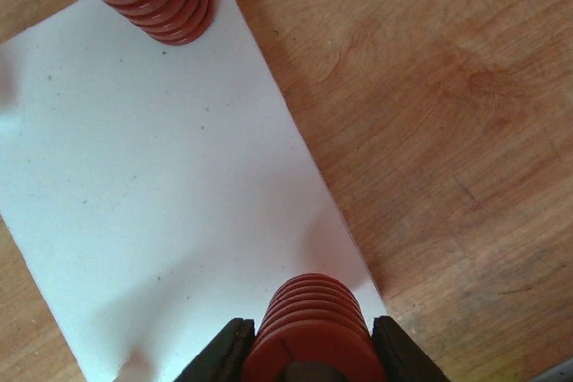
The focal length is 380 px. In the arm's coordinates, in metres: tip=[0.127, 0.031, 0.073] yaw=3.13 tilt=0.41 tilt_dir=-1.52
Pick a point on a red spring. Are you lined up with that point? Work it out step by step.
Red spring: at (312, 380)
Spot straight below the gripper: (314, 335)
Gap right in the image ≈ 0.000 m
Gap up in the image ≈ -0.006 m
Image right, in the arm's axes = (cos(yaw), sin(yaw)) = (cos(3.13), sin(3.13)) = (-1.000, 0.012)
Image up, in the arm's axes = (-sin(yaw), cos(yaw)) = (-0.012, -1.000)
Move = gap right × image right + gap up × image up = 0.000 × (-1.000, 0.012) + (-0.006) × (-0.012, -1.000) = (0.000, 0.006) m
Goal = tip + move = (0.127, 0.031) + (0.000, 0.006) = (0.127, 0.037) m
Distance to move = √(0.000² + 0.006²) = 0.006 m
Lined up (within 0.02 m)? 0.006 < 0.02, so yes
